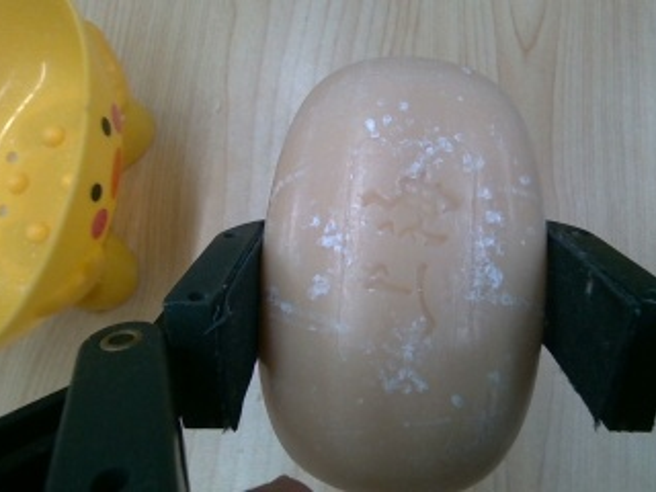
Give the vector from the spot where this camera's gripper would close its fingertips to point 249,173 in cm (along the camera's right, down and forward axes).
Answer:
(-4.8, -3.1, 7.2)

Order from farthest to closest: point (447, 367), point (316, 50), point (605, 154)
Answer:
1. point (316, 50)
2. point (605, 154)
3. point (447, 367)

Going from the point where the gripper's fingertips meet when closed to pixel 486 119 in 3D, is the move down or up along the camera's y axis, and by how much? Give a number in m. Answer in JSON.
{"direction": "up", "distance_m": 0.026}

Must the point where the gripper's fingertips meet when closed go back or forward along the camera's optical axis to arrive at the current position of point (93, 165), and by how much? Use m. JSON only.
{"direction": "forward", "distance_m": 0.025}

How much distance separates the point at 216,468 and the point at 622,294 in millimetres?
147

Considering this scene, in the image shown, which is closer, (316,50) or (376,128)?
(376,128)

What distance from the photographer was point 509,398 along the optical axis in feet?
0.250

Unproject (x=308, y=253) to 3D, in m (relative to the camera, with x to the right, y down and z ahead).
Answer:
(-0.003, 0.001, 0.079)

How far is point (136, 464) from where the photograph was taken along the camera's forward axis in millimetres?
49

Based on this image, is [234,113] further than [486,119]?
Yes

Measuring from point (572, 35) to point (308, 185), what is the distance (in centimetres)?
16.4

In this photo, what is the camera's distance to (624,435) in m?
0.151

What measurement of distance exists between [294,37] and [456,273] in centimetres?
15.7

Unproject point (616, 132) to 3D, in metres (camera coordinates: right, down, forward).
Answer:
(0.115, -0.046, 0.170)

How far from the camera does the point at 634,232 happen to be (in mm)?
162

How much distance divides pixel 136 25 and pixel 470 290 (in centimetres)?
20.0

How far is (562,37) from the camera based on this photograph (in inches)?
7.07

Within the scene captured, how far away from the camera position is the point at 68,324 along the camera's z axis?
0.586 ft

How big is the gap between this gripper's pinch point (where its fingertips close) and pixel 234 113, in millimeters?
112

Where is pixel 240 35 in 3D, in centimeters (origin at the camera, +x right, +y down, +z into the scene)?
(-3.8, -9.2, 19.7)

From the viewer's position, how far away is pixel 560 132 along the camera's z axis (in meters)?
0.172

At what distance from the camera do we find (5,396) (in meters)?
0.176

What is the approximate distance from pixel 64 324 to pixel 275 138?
0.363 ft

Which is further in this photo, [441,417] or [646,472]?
[646,472]

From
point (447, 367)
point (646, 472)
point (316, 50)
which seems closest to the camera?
point (447, 367)

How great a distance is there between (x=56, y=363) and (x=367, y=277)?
155mm

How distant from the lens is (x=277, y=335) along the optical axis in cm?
8.2
